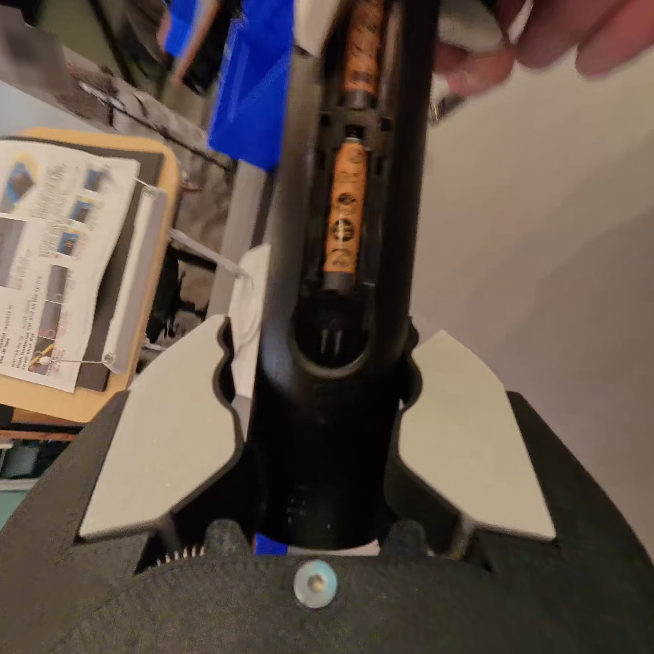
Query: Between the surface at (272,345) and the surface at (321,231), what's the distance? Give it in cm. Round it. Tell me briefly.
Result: Around 3 cm.
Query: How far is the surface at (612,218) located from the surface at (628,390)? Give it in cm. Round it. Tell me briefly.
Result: roughly 10 cm
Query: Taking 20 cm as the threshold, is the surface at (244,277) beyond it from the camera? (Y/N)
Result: Y.
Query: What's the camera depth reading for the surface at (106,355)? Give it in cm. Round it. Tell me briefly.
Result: Looks like 36 cm.
